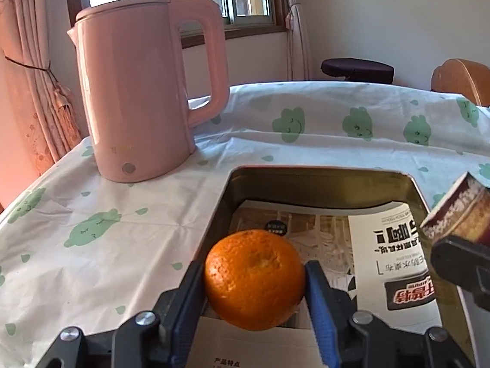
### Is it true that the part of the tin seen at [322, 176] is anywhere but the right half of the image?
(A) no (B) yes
(A)

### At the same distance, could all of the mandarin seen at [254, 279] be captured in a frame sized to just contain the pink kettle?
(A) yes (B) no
(A)

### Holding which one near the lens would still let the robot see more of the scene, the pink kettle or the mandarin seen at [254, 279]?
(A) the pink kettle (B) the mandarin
(B)

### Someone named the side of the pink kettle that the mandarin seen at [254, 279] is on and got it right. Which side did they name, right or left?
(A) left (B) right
(B)

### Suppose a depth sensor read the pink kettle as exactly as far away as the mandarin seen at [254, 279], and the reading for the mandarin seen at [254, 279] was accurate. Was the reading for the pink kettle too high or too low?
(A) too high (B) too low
(B)

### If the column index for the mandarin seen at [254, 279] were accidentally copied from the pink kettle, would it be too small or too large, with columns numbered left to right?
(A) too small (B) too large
(A)

